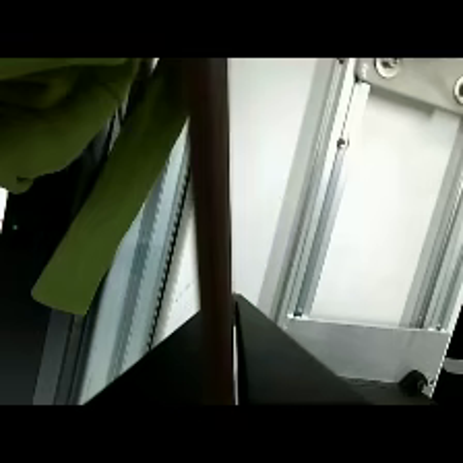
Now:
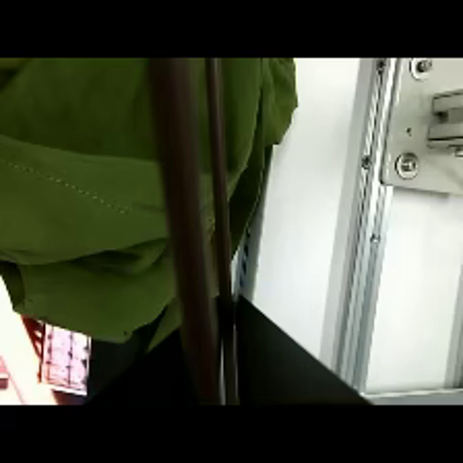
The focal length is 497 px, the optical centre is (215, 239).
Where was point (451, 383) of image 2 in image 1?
[408, 323]
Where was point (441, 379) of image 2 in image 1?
[397, 318]
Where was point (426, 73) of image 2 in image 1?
out of view
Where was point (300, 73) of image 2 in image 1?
out of view
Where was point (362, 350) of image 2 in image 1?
[313, 272]
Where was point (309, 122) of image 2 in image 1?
out of view
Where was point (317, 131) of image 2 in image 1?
out of view
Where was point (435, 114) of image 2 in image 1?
out of view
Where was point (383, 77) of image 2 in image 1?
out of view
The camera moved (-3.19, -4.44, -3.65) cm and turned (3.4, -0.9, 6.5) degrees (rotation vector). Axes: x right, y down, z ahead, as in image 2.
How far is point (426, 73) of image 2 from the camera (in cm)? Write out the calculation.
In image 1: out of view, so can't triangulate
Estimated depth ≈ 30.2 cm
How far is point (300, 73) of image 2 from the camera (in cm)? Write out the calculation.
In image 1: out of view, so can't triangulate
Estimated depth ≈ 29.2 cm
